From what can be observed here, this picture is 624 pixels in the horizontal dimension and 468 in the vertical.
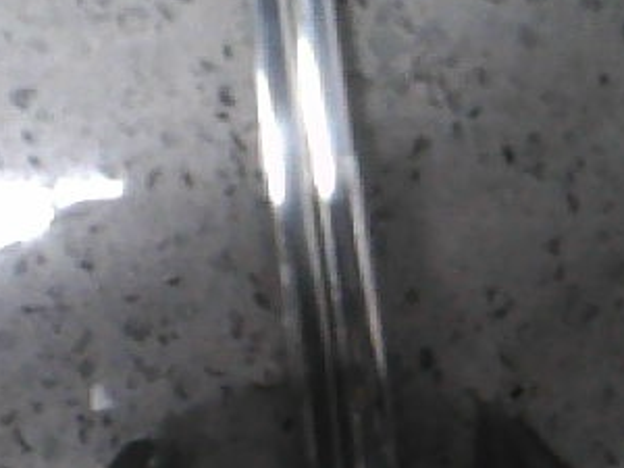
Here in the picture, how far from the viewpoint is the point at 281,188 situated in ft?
0.380

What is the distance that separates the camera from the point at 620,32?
0.378 feet

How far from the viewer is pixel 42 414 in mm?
121

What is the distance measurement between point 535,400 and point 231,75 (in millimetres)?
54

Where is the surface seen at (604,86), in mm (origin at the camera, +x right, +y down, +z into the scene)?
(33, -17, 116)

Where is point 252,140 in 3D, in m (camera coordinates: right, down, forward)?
(-0.007, -0.011, 0.115)

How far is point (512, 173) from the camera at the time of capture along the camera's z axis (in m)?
0.118

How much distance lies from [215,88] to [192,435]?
0.042 meters

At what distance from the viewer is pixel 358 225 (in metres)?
0.118

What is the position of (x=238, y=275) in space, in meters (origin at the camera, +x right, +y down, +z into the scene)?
(-0.009, 0.005, 0.119)

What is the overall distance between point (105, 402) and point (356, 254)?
0.035 metres

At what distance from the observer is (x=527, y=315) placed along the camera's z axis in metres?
0.123

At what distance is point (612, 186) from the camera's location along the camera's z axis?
0.392 feet

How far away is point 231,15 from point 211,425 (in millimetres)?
48

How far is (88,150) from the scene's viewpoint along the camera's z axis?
4.47 inches

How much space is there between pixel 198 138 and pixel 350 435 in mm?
40

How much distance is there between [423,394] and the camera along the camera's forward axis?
4.89 inches

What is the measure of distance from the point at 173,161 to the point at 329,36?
0.022m
